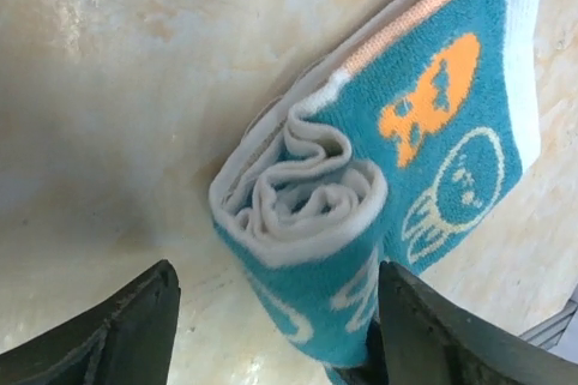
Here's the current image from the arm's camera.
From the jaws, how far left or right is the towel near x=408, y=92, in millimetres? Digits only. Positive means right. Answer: +45
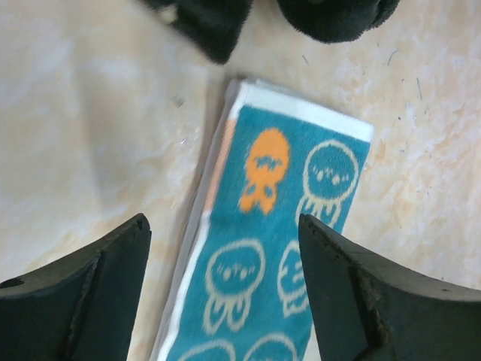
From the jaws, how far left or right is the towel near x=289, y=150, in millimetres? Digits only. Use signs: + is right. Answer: +46
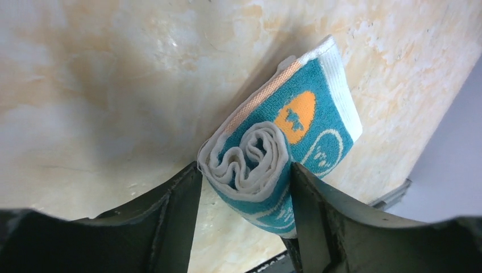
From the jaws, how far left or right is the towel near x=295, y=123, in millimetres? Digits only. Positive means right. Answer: +34
